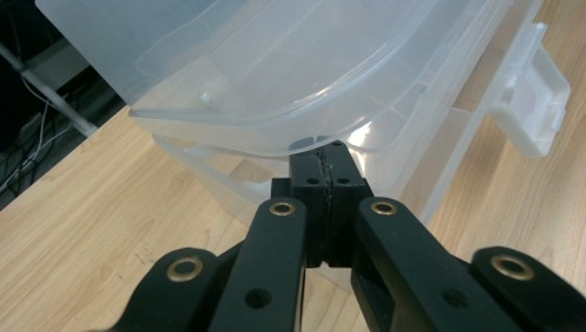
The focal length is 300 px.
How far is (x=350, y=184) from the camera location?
0.285ft

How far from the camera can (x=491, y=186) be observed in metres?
0.23

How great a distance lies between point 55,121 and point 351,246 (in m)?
2.04

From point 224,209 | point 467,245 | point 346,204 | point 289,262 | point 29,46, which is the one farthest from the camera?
point 29,46

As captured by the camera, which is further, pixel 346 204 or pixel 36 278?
pixel 36 278

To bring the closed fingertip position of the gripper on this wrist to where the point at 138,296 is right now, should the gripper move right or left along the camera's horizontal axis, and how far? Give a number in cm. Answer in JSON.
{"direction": "left", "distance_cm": 3.8}

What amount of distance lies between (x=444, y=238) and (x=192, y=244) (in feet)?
0.66

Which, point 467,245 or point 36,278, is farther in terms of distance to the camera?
point 36,278

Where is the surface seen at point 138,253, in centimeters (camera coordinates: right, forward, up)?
(-13.6, 26.4, -7.9)

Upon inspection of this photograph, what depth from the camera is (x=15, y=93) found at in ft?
5.02

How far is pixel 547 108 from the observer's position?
19.9cm

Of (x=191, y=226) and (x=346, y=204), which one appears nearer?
(x=346, y=204)

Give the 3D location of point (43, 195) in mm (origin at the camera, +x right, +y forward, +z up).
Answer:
(-281, 336, -35)

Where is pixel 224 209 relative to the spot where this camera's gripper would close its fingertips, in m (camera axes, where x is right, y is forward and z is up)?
(-0.071, 0.158, -0.033)

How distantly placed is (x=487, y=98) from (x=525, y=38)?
0.175ft

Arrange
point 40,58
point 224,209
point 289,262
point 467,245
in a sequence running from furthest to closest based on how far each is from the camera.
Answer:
1. point 40,58
2. point 224,209
3. point 467,245
4. point 289,262

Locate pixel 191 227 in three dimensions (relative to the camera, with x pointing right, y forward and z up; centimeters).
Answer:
(-9.0, 26.9, -5.6)

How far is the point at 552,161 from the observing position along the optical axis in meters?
0.23

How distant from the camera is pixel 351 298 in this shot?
8.13 inches

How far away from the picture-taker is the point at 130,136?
0.37 meters

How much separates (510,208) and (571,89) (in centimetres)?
14.4

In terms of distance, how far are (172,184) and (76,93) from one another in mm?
1915

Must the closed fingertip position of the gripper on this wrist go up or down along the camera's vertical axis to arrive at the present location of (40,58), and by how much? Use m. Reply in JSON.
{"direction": "up", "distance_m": 0.465}

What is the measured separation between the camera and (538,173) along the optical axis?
0.23 meters

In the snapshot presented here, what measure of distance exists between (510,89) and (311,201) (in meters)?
0.15

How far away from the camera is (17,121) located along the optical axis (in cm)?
159.8

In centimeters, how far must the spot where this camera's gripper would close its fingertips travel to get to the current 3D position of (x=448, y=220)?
15.8
